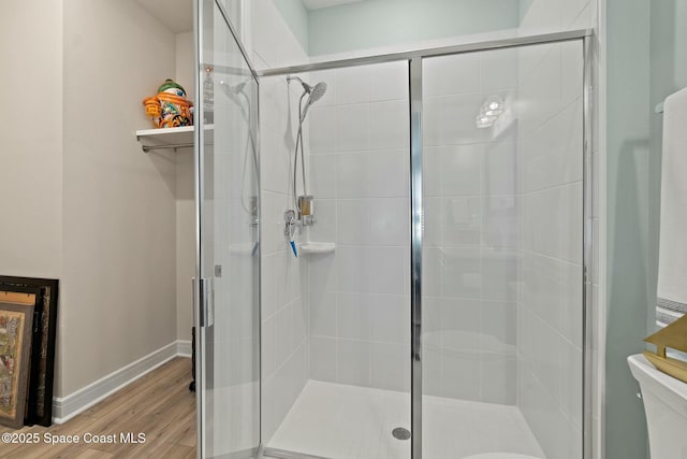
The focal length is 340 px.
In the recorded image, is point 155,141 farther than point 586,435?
Yes

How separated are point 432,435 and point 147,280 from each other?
6.63ft

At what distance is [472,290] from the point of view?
169cm

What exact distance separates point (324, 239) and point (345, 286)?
12.5 inches

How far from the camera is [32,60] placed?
69.0 inches

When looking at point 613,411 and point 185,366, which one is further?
point 185,366

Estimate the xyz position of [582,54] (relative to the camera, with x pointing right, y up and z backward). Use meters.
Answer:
(0.88, 0.64, -1.23)

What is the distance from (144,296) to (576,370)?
2473 mm

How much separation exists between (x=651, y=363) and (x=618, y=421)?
0.43m

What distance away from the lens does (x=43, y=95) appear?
68.7 inches

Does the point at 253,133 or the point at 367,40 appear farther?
the point at 367,40

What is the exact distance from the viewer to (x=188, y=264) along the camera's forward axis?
259cm

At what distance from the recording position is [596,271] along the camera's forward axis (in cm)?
117

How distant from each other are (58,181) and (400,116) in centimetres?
186

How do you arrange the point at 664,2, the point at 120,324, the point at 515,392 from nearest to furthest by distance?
the point at 664,2 < the point at 515,392 < the point at 120,324

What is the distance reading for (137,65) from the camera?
2.24 metres

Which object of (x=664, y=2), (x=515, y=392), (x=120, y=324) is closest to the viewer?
(x=664, y=2)

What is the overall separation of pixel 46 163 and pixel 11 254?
1.78 feet

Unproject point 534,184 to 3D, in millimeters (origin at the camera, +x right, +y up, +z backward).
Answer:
(884, 209, -1562)

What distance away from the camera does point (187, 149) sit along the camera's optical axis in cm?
257

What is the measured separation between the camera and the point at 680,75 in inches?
38.2

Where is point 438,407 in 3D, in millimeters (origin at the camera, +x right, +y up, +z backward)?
(456, -855, -1614)

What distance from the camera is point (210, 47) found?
940mm
